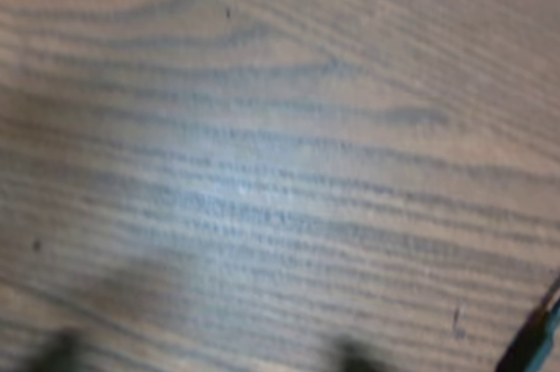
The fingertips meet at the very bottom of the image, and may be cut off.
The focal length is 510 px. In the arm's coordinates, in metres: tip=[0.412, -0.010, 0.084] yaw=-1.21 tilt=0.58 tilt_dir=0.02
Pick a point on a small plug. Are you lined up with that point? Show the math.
Small plug: at (524, 357)
Spot straight below the gripper: (157, 290)
Offset right in the image ≈ 0.152 m
Offset up in the image ≈ -0.030 m
Image right, in the arm's axes = (cos(yaw), sin(yaw)) = (cos(-1.21), sin(-1.21)) = (0.353, -0.936)
Image up, in the arm's axes = (-sin(yaw), cos(yaw)) = (0.936, 0.353)
Move = offset right * image right + offset up * image up = 0.152 * (0.353, -0.936) + (-0.030) * (0.936, 0.353) = (0.026, -0.153) m
Target = tip + move = (0.412, -0.010) + (0.026, -0.153) = (0.438, -0.163) m
Distance to move = sqrt(0.026^2 + (-0.153)^2) = 0.155 m
Lined up (within 0.02 m)? 0.155 >= 0.02, so no
